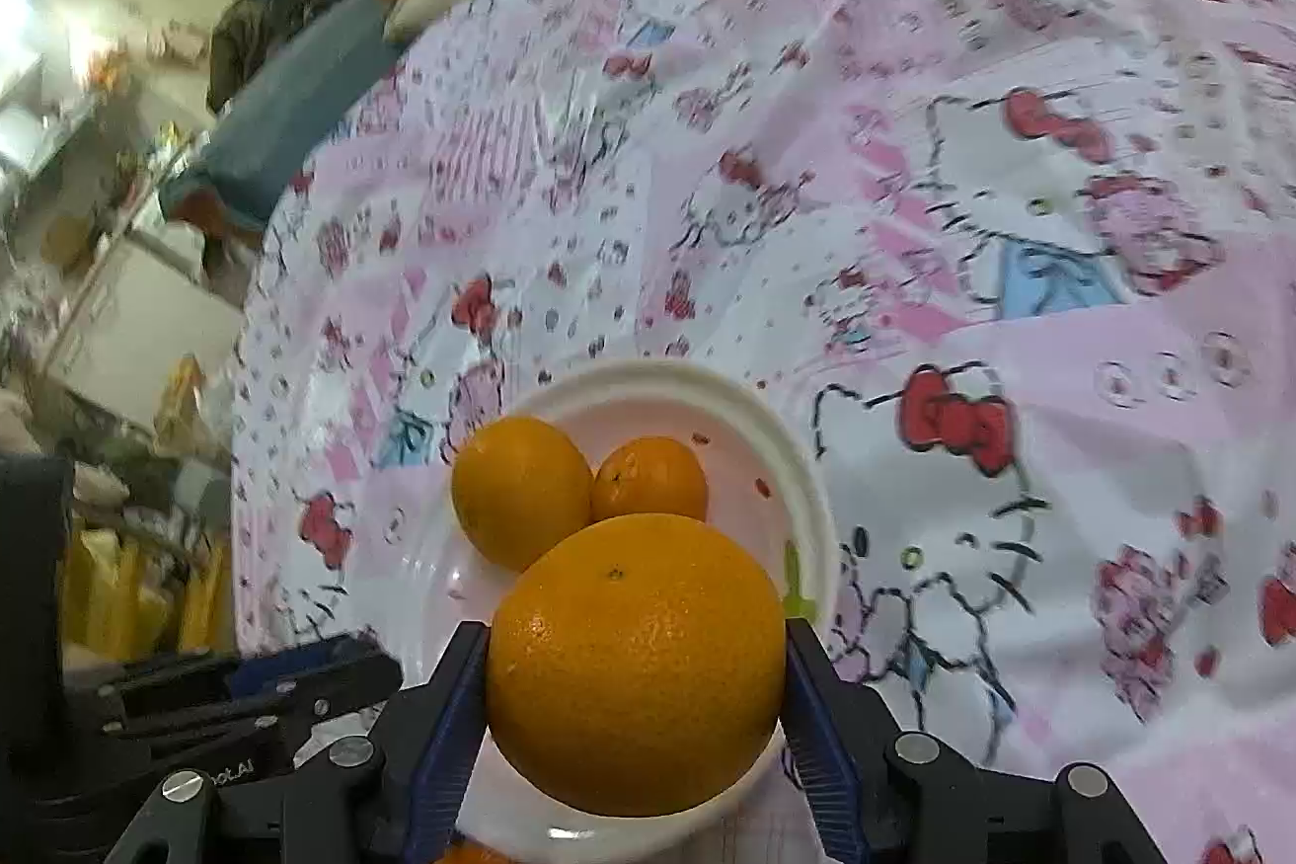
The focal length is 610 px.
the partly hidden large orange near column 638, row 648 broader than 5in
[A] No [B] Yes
[A] No
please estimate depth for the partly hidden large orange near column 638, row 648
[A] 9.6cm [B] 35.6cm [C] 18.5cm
[A] 9.6cm
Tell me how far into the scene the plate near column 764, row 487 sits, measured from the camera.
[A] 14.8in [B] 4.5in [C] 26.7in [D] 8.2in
[D] 8.2in
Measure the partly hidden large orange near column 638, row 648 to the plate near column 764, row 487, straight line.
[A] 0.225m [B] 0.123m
[B] 0.123m
